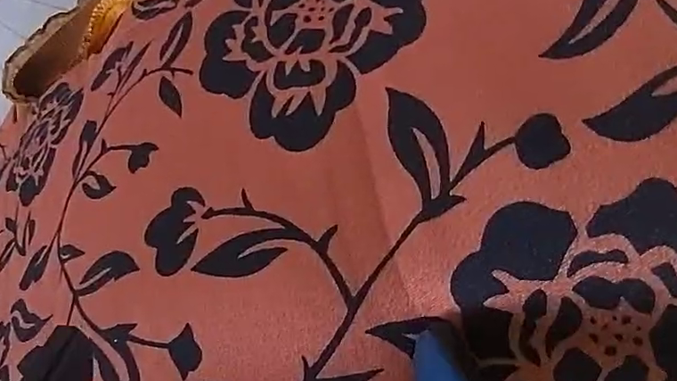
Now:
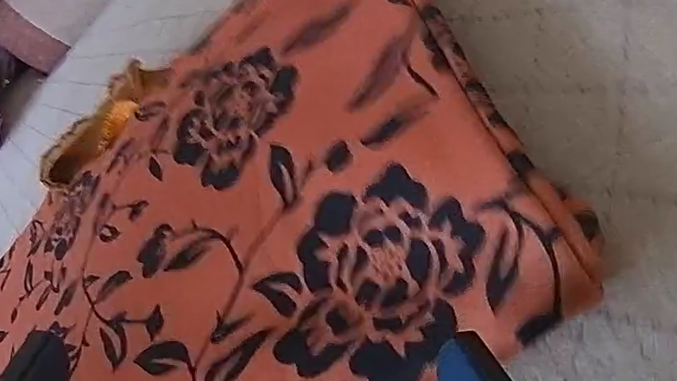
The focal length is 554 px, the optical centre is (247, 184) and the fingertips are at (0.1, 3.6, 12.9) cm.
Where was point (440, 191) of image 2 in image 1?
out of view
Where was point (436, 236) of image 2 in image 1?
out of view
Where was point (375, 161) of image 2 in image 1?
[617, 165]
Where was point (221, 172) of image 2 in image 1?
[289, 119]
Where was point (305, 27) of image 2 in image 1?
out of view
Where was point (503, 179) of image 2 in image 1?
out of view
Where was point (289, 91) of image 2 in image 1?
[413, 4]
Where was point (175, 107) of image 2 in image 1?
[199, 4]
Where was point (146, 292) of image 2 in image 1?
[165, 297]
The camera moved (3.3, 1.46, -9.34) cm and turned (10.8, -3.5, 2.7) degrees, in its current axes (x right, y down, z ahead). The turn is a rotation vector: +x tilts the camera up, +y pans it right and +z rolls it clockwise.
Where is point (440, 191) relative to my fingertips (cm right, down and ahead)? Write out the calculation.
In image 1: out of view, so can't triangulate
Estimated depth ≈ 15.3 cm
Right of the camera ≈ 5.6 cm
Down from the camera ≈ 0.2 cm
Offset = (right, down, depth) - fingertips = (5.6, 0.2, 15.3) - (0.1, 3.6, 12.9) = (5.5, -3.4, 2.4) cm
Between the fingers? no
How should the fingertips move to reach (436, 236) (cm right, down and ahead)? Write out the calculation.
In image 1: out of view, so can't triangulate
Estimated depth ≈ 15.1 cm
Right of the camera ≈ 5.4 cm
Down from the camera ≈ 1.5 cm
Offset = (right, down, depth) - fingertips = (5.4, 1.5, 15.1) - (0.1, 3.6, 12.9) = (5.3, -2.1, 2.2) cm
Between the fingers? no
